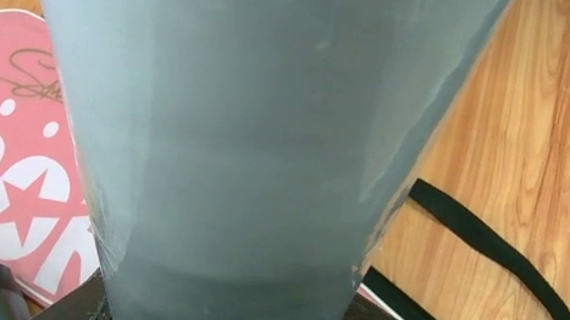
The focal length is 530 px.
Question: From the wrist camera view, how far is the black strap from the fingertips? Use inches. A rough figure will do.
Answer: approximately 11 inches

